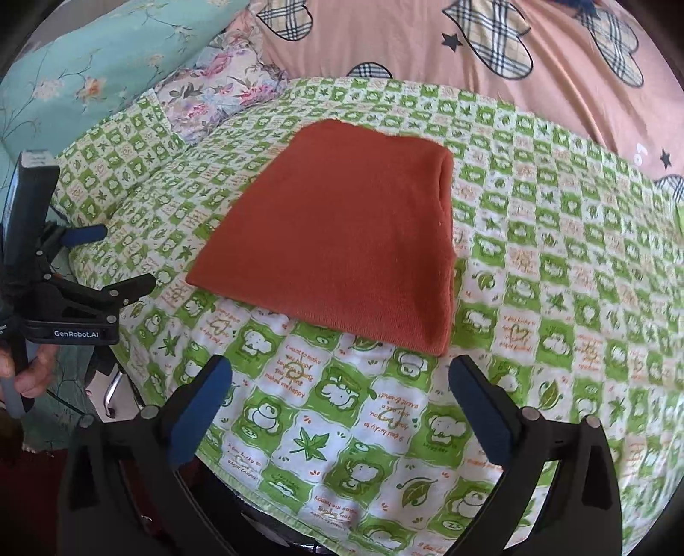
Operator: Which one is more distant from the lens: the point at (317, 75) or the point at (296, 328)?
Robot: The farther one is the point at (317, 75).
Operator: If I drew a straight line from the point at (515, 256) to the point at (296, 328), how long would it be? A rough figure will do.
Robot: Straight line: 9 inches.
Operator: Give the depth of the point at (247, 335) relative to the camera. A rough figure will do.
Robot: About 8 inches.
